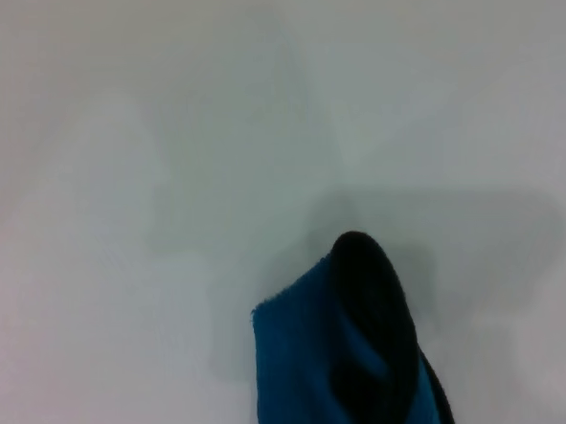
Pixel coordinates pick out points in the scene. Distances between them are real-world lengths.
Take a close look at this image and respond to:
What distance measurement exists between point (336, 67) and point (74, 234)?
11.5 centimetres

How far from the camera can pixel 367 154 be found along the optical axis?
22.2 centimetres

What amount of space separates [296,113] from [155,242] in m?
0.071

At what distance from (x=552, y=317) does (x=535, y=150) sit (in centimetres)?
6.5

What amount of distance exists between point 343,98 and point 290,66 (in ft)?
0.077

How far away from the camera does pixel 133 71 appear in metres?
0.210

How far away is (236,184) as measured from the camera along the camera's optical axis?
0.214m

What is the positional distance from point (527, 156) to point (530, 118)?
0.051 feet

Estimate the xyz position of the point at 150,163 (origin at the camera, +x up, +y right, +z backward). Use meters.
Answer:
(0.018, -0.048, -0.209)

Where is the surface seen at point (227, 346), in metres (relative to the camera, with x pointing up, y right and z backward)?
(-0.049, -0.020, -0.211)

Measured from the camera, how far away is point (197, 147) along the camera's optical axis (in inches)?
8.36

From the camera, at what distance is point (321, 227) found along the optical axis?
8.56 inches

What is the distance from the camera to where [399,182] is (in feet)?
0.731

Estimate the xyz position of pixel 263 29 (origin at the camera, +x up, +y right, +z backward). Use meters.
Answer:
(0.069, -0.007, -0.220)

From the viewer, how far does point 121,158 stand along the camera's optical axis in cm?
20.7

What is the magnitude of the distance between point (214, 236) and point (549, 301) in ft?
0.433

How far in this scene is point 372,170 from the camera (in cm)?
22.2

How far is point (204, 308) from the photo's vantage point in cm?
21.0
